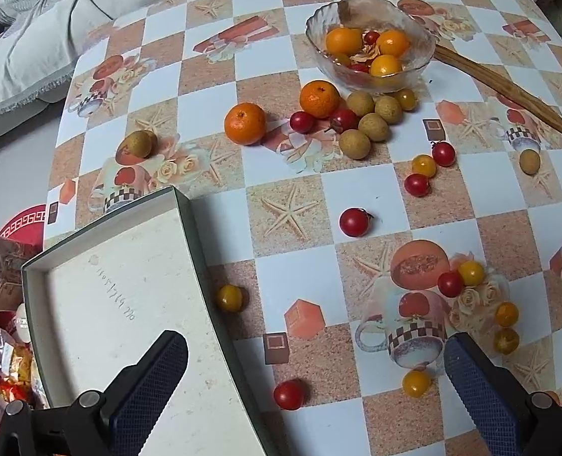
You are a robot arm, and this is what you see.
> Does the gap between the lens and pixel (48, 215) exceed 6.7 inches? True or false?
True
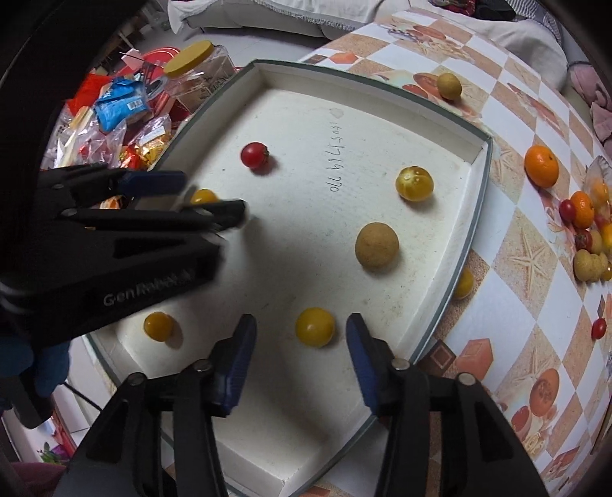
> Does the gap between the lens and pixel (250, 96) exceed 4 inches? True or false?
True
